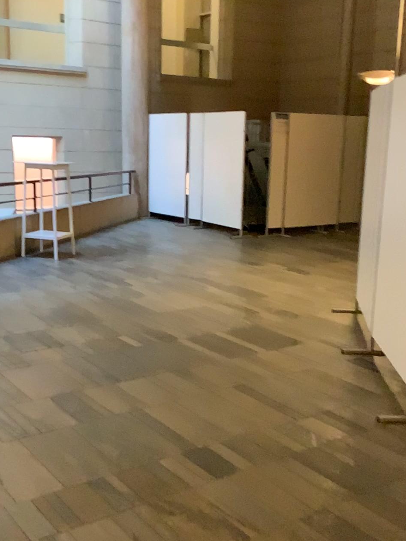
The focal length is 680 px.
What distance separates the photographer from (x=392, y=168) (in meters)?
4.40

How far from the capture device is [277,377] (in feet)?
14.5

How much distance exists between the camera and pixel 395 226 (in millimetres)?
4249

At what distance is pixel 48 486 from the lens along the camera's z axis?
298cm

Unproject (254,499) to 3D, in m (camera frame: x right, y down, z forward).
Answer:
(0.22, 0.99, 2.92)

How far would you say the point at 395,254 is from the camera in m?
4.24

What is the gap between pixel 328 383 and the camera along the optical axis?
4.34 m

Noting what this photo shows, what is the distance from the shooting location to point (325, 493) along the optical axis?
2.98m

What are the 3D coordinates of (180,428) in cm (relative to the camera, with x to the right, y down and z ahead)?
(-12, 84, 360)

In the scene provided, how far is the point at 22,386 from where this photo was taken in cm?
416

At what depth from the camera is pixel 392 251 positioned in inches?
171

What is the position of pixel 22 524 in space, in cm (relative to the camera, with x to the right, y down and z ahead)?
(-71, 101, 268)
